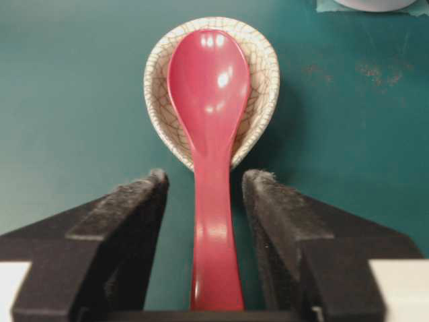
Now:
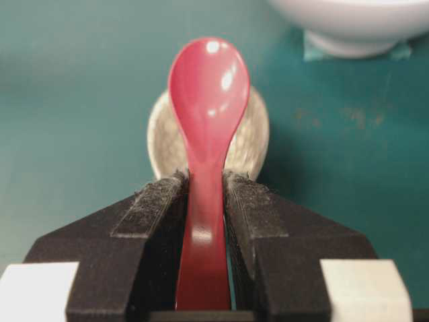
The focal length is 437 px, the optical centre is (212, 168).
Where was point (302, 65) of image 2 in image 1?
[313, 15]
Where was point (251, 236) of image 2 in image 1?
on the gripper
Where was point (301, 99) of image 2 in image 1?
[312, 52]
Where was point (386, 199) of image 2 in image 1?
[404, 164]
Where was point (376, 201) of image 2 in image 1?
[393, 165]
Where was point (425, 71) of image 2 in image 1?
out of view
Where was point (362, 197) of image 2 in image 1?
[378, 161]
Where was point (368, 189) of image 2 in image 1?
[385, 152]
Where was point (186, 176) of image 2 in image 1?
moved
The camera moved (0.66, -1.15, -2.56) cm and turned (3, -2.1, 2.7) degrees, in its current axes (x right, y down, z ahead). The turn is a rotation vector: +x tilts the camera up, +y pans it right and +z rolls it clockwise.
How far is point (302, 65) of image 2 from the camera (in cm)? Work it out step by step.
In image 1: (313, 15)
Lens distortion: small
With the camera's turn undone = (313, 15) rotated by (-3, 2.1, -2.7) degrees = (321, 34)
Disparity in y = 34 − 65 = -31 px
Pixels from centre = 34 − 168 = -134 px
Depth = (focal length × move down − pixels from centre × move ahead) / disparity = (437 × (-1.15) − (-134) × (-2.56)) / (-31) = (-502.55 − 343.04) / (-31) = -845.59 / (-31) = 27.3 cm
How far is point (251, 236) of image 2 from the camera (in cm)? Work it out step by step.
In image 1: it moves with the camera, so can't triangulate
Estimated depth ≈ 9.3 cm
